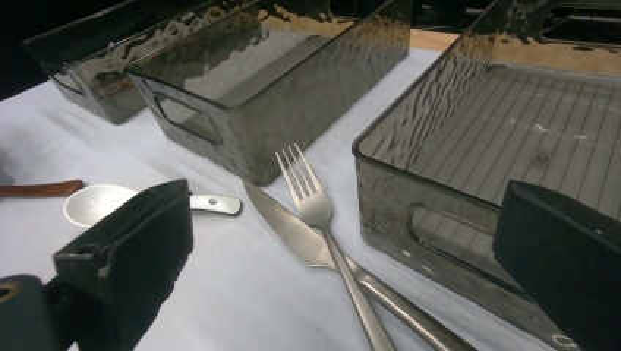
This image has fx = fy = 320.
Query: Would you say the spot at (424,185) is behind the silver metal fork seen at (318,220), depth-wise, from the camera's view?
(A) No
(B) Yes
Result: A
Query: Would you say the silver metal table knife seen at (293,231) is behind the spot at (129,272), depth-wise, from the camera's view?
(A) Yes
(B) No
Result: A
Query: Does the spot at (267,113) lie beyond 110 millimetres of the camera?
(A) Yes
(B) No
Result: A
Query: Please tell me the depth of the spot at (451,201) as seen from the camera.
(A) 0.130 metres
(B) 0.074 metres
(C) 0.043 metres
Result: A
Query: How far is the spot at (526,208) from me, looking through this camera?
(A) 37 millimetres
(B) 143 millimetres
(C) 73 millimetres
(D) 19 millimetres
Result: C
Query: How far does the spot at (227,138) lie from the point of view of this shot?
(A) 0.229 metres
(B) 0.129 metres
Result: A
